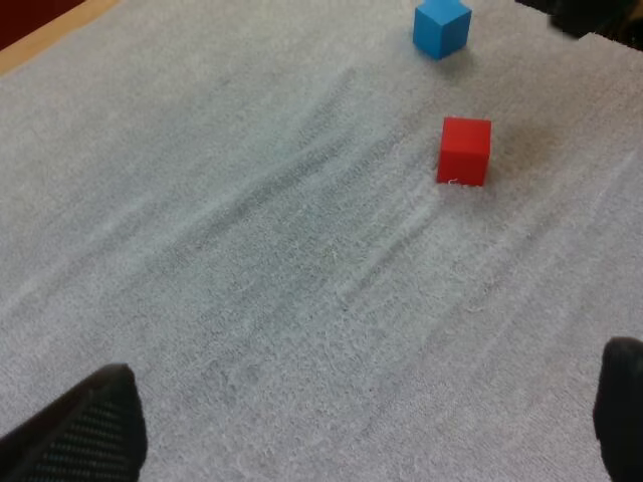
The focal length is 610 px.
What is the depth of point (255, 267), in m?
0.476
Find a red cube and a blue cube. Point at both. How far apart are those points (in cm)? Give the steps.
Red cube: at (464, 150), depth ~ 49.3 cm
Blue cube: at (441, 26), depth ~ 58.9 cm
Gap across the image ~ 13.4 cm
Depth gap = 58.9 - 49.3 = 9.6 cm
Total distance = sqrt(gap across the image**2 + depth gap**2) = sqrt(13.4**2 + 9.6**2) = 16.5 cm
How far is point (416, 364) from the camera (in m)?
0.424
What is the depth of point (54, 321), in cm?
45.4
